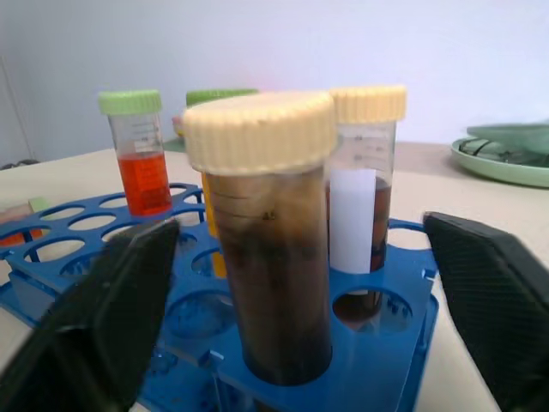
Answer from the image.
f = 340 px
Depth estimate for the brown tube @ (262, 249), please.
7.9 cm.

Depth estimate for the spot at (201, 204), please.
23.1 cm.

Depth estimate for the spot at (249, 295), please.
8.7 cm.

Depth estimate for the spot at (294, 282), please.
8.4 cm.

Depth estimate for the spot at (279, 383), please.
9.6 cm.

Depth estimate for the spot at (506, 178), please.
37.1 cm.

